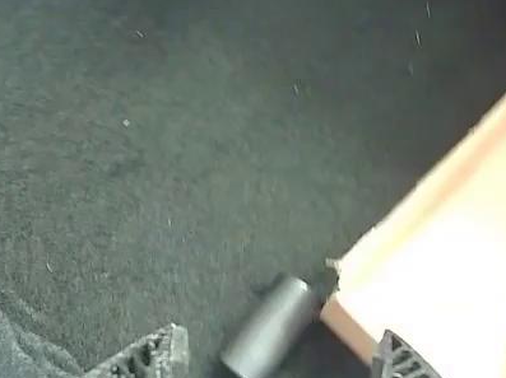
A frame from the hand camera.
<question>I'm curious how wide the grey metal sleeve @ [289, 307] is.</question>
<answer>Roughly 0.6 in.</answer>
